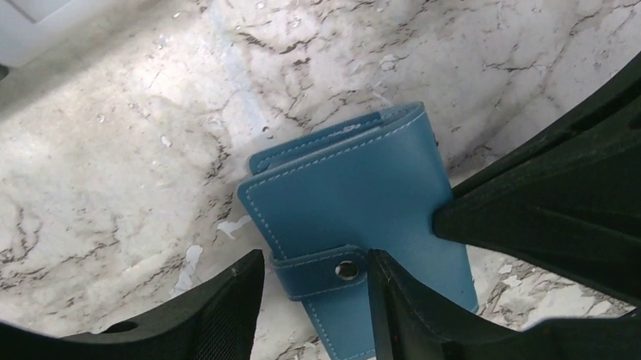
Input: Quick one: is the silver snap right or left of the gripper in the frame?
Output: right
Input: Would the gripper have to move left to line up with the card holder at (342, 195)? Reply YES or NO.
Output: NO
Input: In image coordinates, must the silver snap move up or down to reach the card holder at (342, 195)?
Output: up
